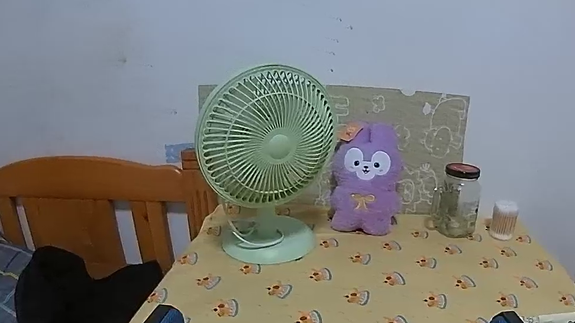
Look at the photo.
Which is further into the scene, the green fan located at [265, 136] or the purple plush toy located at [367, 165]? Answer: the purple plush toy
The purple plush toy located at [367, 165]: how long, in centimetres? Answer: 22.0 cm
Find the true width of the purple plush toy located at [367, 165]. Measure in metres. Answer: 0.123 m
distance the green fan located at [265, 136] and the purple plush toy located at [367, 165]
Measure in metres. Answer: 0.268 m
